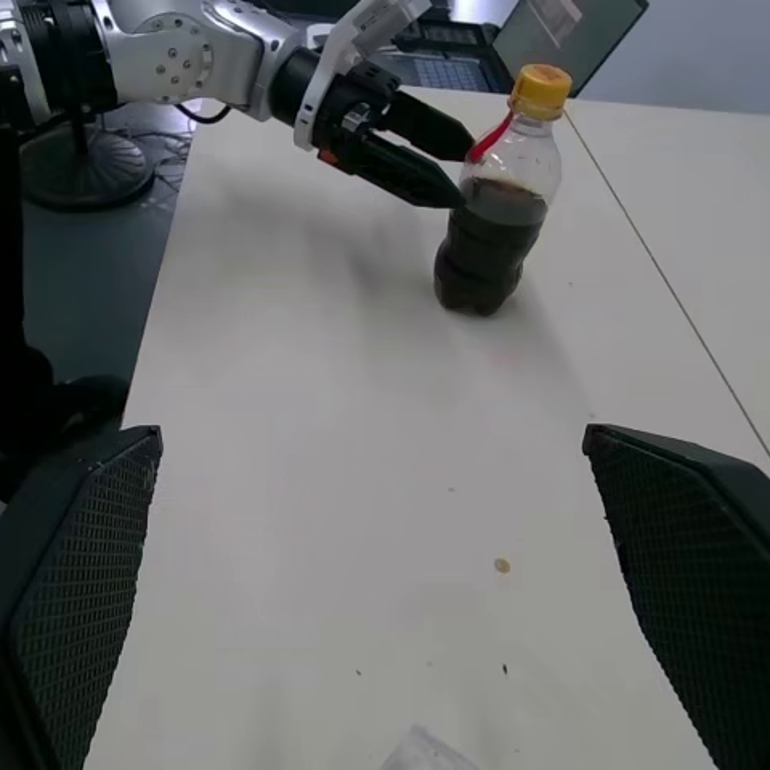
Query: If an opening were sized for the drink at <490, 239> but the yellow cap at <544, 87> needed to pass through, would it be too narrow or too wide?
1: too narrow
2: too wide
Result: 2: too wide
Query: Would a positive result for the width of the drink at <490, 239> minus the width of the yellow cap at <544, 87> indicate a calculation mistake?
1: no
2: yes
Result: 1: no
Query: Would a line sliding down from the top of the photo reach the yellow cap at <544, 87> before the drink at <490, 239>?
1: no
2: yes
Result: 2: yes
